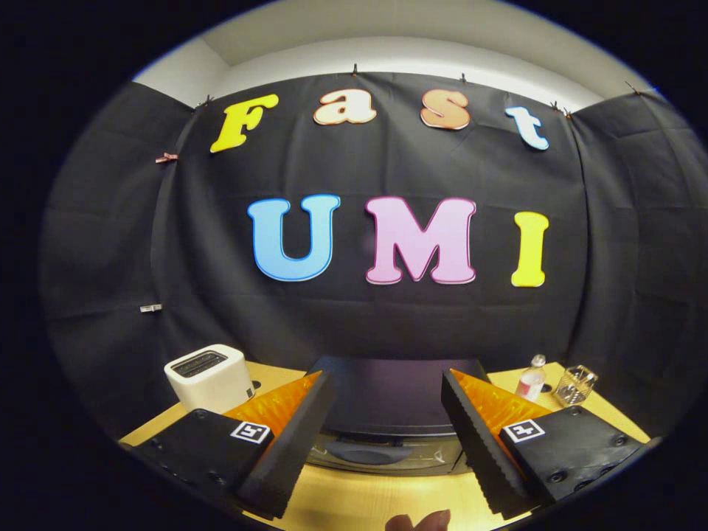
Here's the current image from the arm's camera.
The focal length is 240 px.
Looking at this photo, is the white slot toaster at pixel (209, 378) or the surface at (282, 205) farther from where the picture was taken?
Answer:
I'd go with the surface at (282, 205).
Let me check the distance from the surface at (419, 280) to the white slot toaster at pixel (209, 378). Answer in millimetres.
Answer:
My estimate is 673 mm.
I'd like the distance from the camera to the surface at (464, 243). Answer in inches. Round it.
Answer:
29 in.
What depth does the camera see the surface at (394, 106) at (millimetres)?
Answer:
Approximately 737 mm.
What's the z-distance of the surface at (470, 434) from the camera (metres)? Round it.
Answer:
0.07 m from the camera.
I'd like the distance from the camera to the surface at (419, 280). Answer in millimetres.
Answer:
748 mm from the camera.
